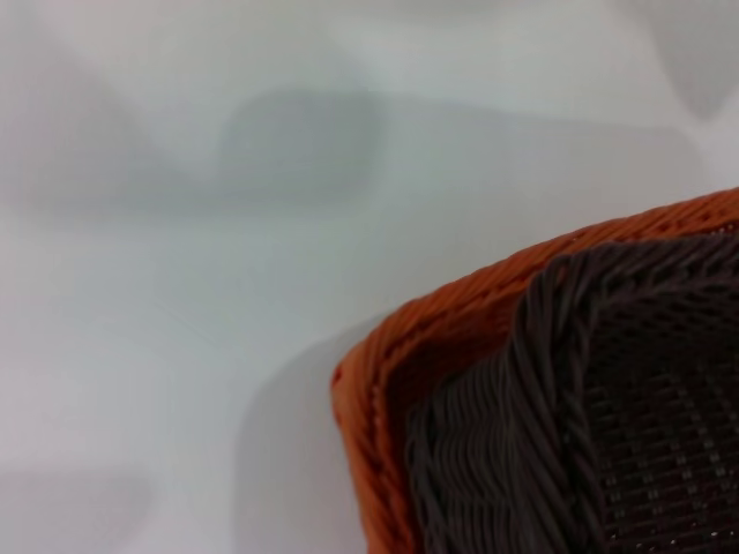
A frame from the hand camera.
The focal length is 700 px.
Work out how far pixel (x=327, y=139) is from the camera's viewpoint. Approx. 32.9 cm.
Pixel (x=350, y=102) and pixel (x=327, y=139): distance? Approx. 2.1 cm.
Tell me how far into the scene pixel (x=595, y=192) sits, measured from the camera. Approx. 39.7 cm.
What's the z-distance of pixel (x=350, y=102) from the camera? Approx. 33.3 cm.
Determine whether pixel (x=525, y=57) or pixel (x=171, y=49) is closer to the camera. Pixel (x=171, y=49).
